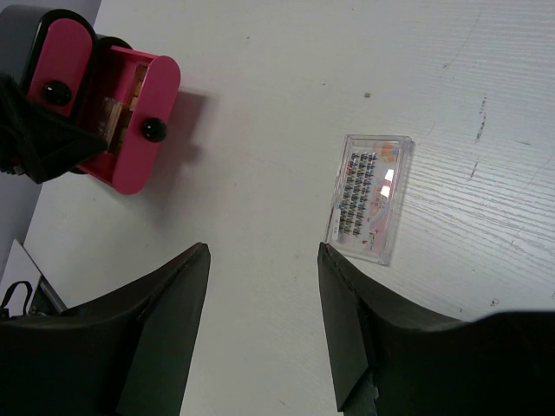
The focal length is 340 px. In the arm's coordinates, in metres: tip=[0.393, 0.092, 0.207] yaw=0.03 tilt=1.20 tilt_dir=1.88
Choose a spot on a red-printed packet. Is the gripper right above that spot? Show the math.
Red-printed packet: pixel (368, 198)
Where the gripper would land: (392, 271)
Error right in the picture: about -0.018 m
Error up in the picture: about 0.070 m
Picture right, in the arm's axes = (cos(yaw), sin(yaw)) = (cos(0.03), sin(0.03)) = (1.000, 0.030)
Picture up, in the arm's axes = (-sin(yaw), cos(yaw)) = (-0.030, 1.000)
Move = error right * picture right + error up * picture up = -0.018 * (1.000, 0.030) + 0.070 * (-0.030, 1.000) = (-0.020, 0.069) m
Target = tip + move = (0.393, 0.092) + (-0.020, 0.069) = (0.373, 0.161) m
Distance to move = sqrt((-0.020)^2 + 0.069^2) = 0.072 m
Lined up (within 0.02 m)? 0.072 >= 0.02, so no
